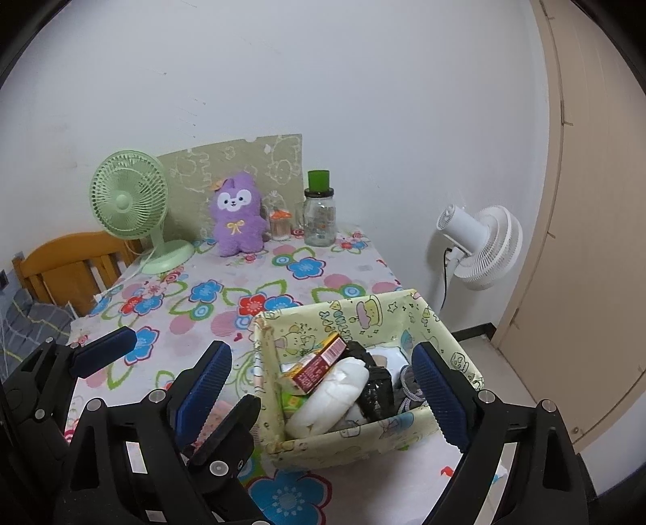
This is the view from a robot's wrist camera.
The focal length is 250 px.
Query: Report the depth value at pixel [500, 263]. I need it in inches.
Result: Around 21.8 inches
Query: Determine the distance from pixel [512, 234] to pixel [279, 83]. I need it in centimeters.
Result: Around 75.8 centimeters
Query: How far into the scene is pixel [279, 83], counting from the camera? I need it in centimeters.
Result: Around 50.9 centimeters
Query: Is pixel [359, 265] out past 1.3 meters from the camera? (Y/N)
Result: N
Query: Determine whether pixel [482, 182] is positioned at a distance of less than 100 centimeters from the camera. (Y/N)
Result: Y
